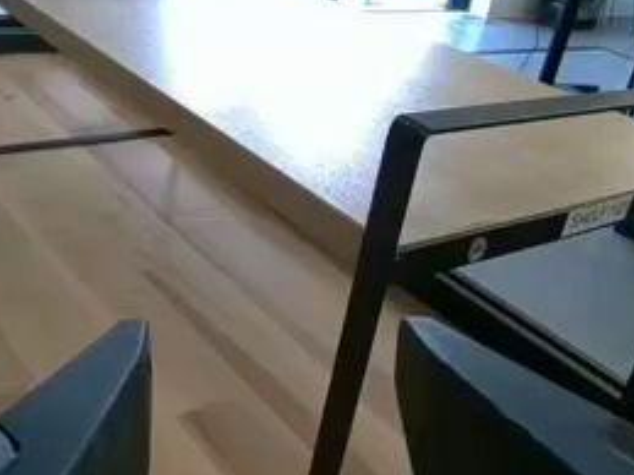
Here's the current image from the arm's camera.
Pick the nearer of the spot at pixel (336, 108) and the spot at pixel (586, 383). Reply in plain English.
The spot at pixel (336, 108) is closer to the camera.

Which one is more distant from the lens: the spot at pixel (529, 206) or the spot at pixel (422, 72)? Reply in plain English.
The more distant is the spot at pixel (422, 72).

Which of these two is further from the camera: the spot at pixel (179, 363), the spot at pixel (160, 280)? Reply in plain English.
The farther one is the spot at pixel (160, 280).

